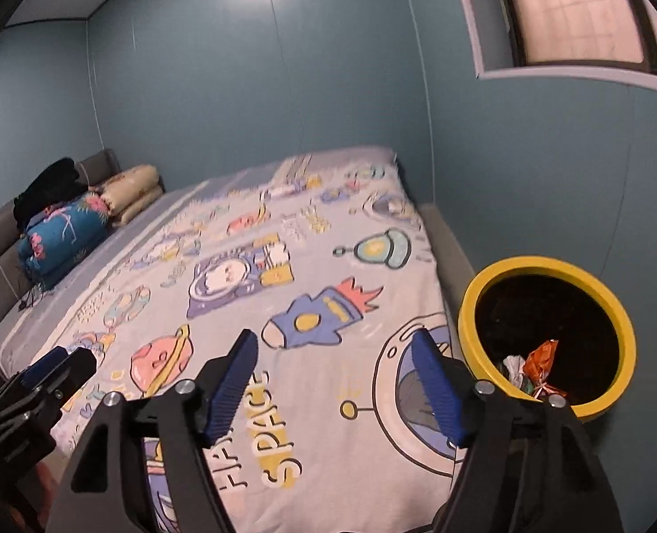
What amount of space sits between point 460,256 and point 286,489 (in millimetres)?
1310

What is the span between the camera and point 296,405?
1.020 feet

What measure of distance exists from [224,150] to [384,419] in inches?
76.62

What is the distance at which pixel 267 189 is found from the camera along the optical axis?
113.6 centimetres

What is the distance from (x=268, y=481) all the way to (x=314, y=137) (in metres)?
1.780

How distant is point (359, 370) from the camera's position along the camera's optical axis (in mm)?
341

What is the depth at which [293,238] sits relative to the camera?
2.279ft

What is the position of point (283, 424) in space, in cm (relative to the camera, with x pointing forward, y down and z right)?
(28.9, 19.3, -5.6)

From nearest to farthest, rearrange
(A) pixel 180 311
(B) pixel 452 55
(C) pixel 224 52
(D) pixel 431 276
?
(D) pixel 431 276 → (A) pixel 180 311 → (B) pixel 452 55 → (C) pixel 224 52

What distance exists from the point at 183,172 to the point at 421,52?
1.912m

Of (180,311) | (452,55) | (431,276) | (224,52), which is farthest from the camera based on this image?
(224,52)

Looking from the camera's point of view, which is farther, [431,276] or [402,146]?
[402,146]

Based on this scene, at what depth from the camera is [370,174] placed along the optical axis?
3.337 feet

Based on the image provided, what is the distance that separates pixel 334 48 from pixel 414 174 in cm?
100.1

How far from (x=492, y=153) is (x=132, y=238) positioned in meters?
1.616

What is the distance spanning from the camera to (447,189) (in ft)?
4.673

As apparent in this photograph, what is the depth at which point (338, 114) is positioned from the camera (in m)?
1.538

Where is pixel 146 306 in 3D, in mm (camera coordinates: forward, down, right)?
(580, 105, -469)

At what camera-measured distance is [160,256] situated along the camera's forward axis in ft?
2.676

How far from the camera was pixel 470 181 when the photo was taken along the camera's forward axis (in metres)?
1.046

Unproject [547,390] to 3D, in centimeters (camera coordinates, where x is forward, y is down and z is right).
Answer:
(31.2, 21.4, 36.8)

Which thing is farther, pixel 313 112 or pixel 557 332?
pixel 313 112

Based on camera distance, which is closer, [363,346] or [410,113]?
[363,346]
